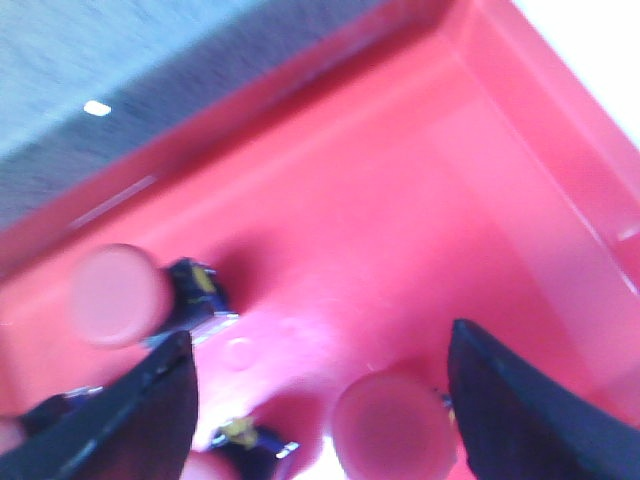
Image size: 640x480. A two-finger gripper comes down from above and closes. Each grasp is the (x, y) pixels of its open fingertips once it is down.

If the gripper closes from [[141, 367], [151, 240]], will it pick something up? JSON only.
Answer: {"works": true}

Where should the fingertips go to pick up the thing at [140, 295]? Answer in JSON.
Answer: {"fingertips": [[131, 378], [168, 230]]}

